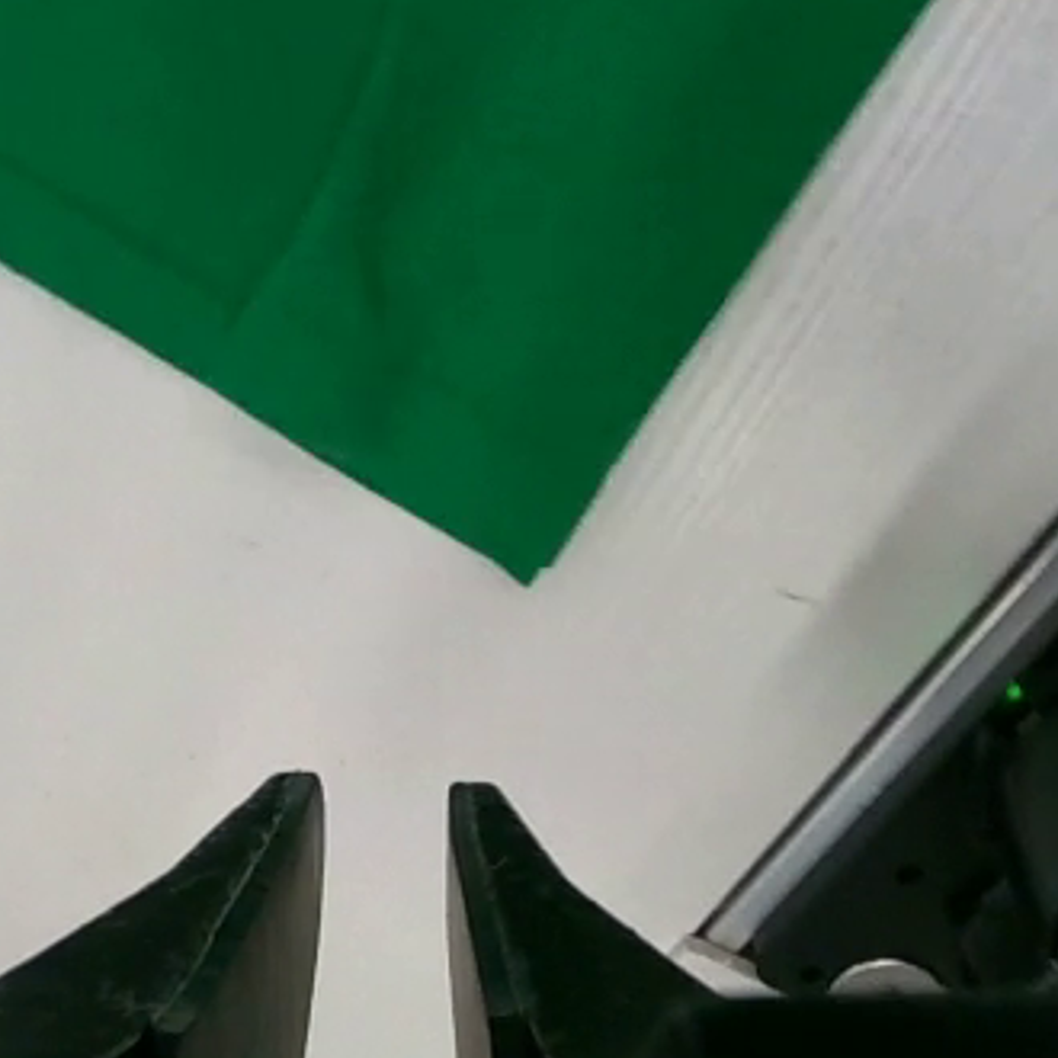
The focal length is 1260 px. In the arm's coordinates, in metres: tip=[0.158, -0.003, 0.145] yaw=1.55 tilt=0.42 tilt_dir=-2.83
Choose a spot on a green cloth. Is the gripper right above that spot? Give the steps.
Green cloth: pixel (418, 155)
Spot straight below the gripper: (496, 454)
Offset right in the picture ≈ -0.016 m
Offset up in the picture ≈ 0.060 m
Picture right, in the arm's axes = (cos(yaw), sin(yaw)) = (cos(1.55), sin(1.55)) = (0.021, 1.000)
Picture up, in the arm's axes = (-sin(yaw), cos(yaw)) = (-1.000, 0.021)
Move = offset right × picture right + offset up × picture up = -0.016 × (0.021, 1.000) + 0.060 × (-1.000, 0.021) = (-0.060, -0.015) m
Goal = tip + move = (0.158, -0.003) + (-0.060, -0.015) = (0.098, -0.018) m
Length of the move = √((-0.060)² + (-0.015)²) = 0.062 m
Lined up (within 0.02 m)? 0.062 ≥ 0.02, so no
